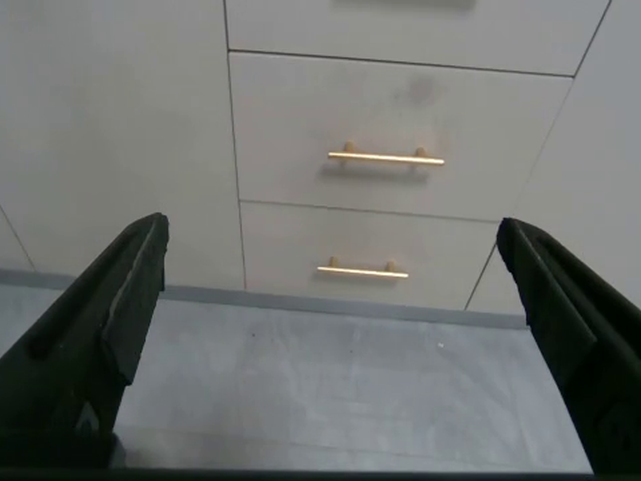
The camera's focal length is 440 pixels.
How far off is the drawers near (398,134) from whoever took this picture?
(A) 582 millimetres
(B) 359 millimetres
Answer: A
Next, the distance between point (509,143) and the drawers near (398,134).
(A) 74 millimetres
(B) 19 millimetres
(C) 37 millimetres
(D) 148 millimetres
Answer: D
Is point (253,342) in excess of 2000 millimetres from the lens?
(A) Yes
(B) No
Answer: B
